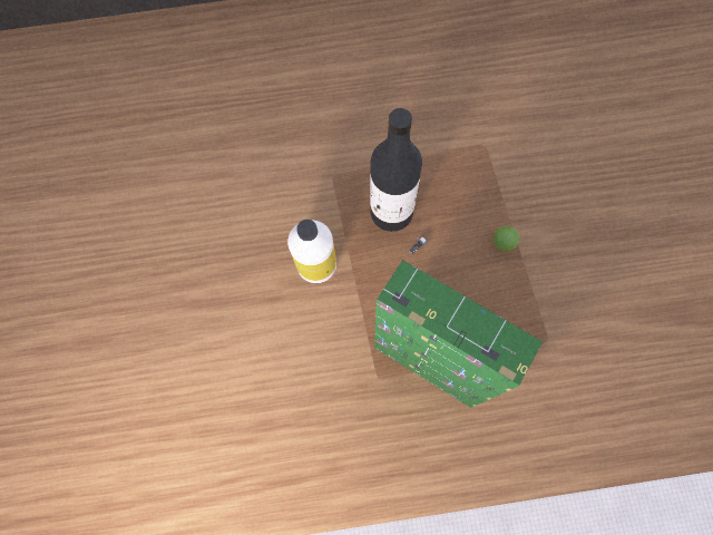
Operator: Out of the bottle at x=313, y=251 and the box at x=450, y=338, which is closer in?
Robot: the box
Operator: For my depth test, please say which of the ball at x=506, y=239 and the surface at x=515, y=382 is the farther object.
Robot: the ball at x=506, y=239
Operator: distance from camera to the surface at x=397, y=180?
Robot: 835 millimeters
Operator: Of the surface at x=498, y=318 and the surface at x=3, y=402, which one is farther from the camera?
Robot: the surface at x=3, y=402
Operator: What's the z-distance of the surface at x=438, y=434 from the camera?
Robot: 913 millimeters
